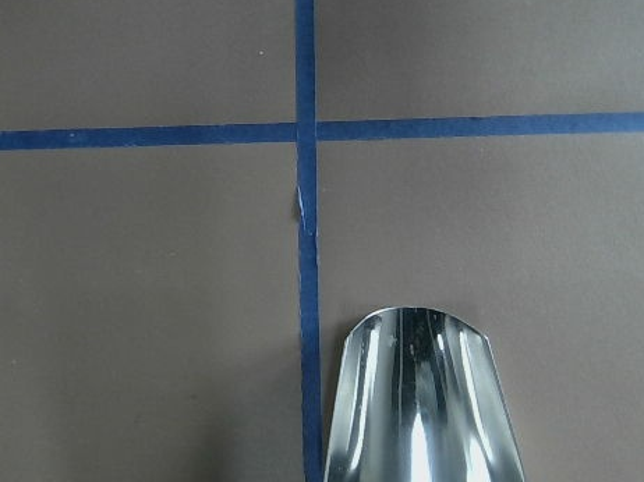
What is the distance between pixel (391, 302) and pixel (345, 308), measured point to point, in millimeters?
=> About 24 mm.
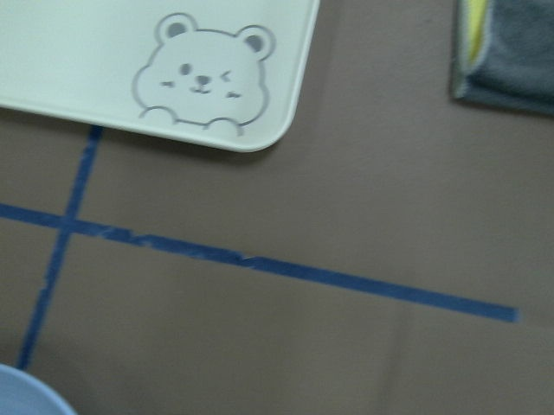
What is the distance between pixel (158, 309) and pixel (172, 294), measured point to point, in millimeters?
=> About 14 mm.
